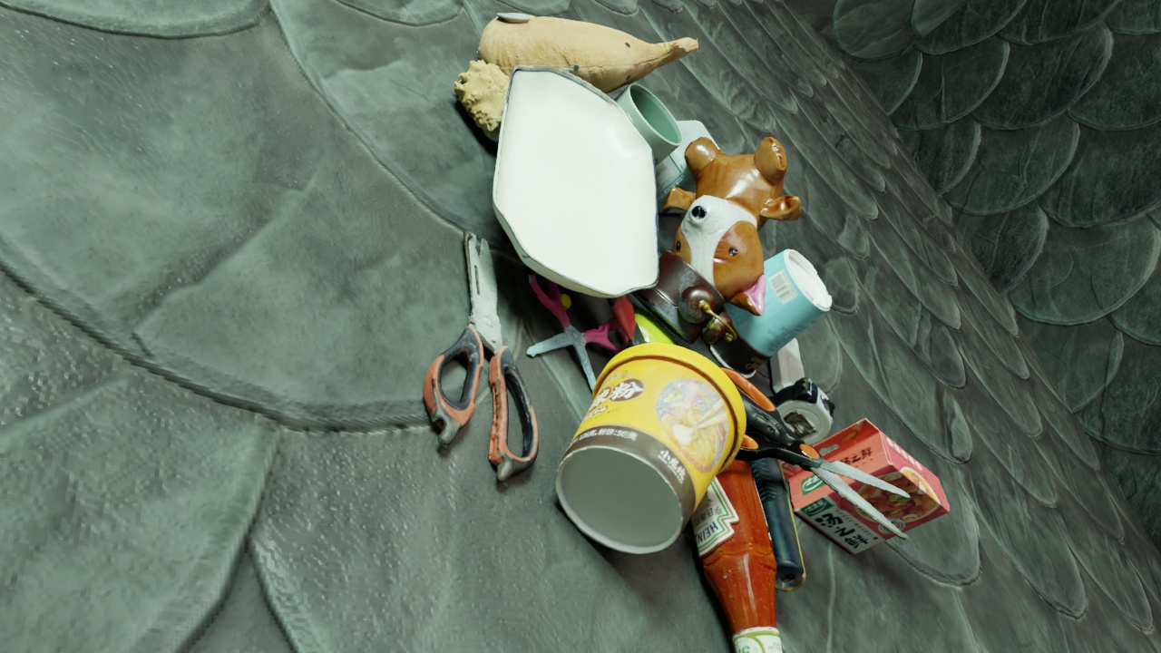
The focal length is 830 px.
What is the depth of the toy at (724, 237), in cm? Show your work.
Opposite edges: (762, 140), (761, 313)
True size ≈ 18.1 cm
Size in the image = √((762 - 761)² + (313 - 140)²) = 173 px
Depth = focal length × true size / size in the image = 830 × 18.1 / 173 = 86.8 cm
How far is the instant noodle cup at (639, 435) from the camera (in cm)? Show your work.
Opposite edges: (698, 353), (603, 545)
True size ≈ 15.4 cm
Size in the image = √((698 - 603)² + (545 - 353)²) = 214 px
Depth = focal length × true size / size in the image = 830 × 15.4 / 214 = 59.7 cm
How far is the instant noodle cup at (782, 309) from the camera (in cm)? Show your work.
Opposite edges: (713, 356), (815, 269)
True size ≈ 14.7 cm
Size in the image = √((815 - 713)² + (356 - 269)²) = 134 px
Depth = focal length × true size / size in the image = 830 × 14.7 / 134 = 91.1 cm
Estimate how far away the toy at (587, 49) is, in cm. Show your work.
Opposite edges: (489, 21), (695, 52)
True size ≈ 21.5 cm
Size in the image = √((695 - 489)² + (52 - 21)²) = 208 px
Depth = focal length × true size / size in the image = 830 × 21.5 / 208 = 85.8 cm
